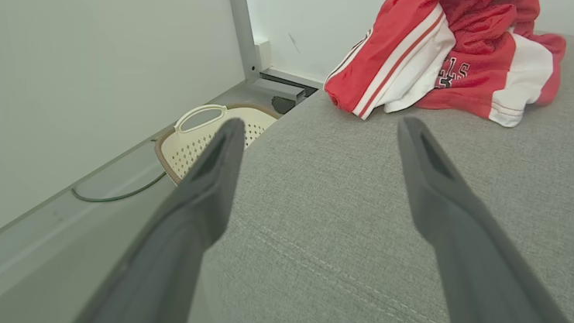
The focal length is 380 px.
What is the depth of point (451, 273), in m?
0.078
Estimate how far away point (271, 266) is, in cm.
29.5
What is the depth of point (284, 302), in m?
0.277
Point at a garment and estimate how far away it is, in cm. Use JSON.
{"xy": [455, 46], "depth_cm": 39.1}
